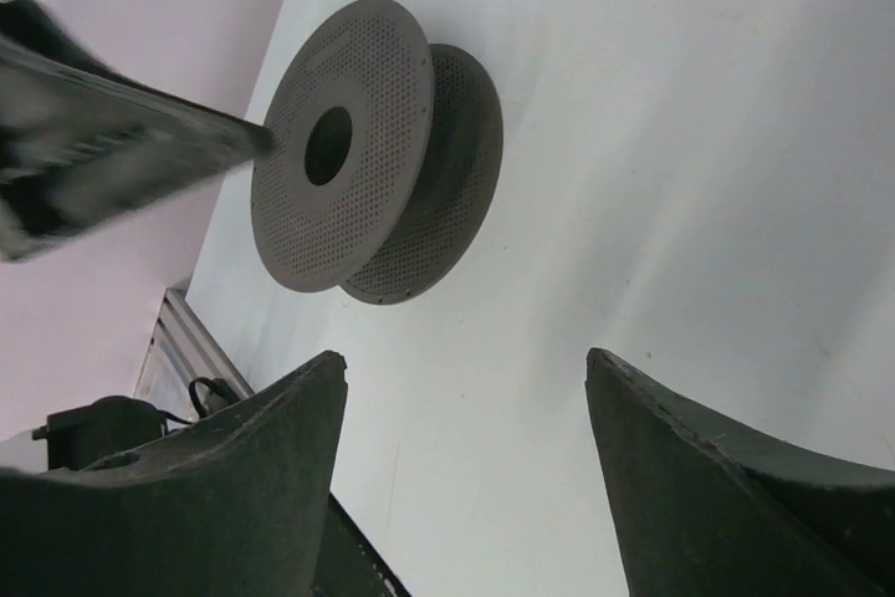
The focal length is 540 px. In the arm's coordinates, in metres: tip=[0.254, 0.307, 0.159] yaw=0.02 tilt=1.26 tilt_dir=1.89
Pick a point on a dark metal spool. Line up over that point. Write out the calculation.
Dark metal spool: pixel (372, 189)
Spot straight below the gripper: (668, 393)
Offset right in the picture ≈ -0.135 m
Offset up in the picture ≈ 0.121 m
Picture right, in the arm's axes = (cos(yaw), sin(yaw)) = (cos(0.02), sin(0.02)) = (1.000, 0.020)
Picture up, in the arm's axes = (-sin(yaw), cos(yaw)) = (-0.020, 1.000)
Move = offset right × picture right + offset up × picture up = -0.135 × (1.000, 0.020) + 0.121 × (-0.020, 1.000) = (-0.137, 0.118) m
New position = tip + move = (0.254, 0.307) + (-0.137, 0.118) = (0.117, 0.425) m
Length of the move = √((-0.137)² + 0.118²) = 0.181 m
Lined up before the move (within 0.02 m)? 0.181 ≥ 0.02, so no
